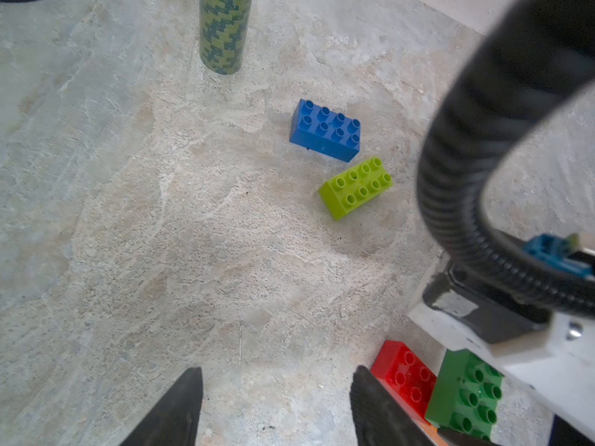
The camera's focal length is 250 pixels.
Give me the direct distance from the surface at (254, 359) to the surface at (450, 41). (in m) It comes to 0.472 m.
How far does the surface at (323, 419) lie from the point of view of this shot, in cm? Its depth is about 17.0 cm.
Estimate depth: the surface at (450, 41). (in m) Approximately 0.391 m.
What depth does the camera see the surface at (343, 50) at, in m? 0.301 m.
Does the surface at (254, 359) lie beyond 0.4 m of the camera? No.
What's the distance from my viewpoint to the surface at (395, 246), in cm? Close to 24.0 cm.
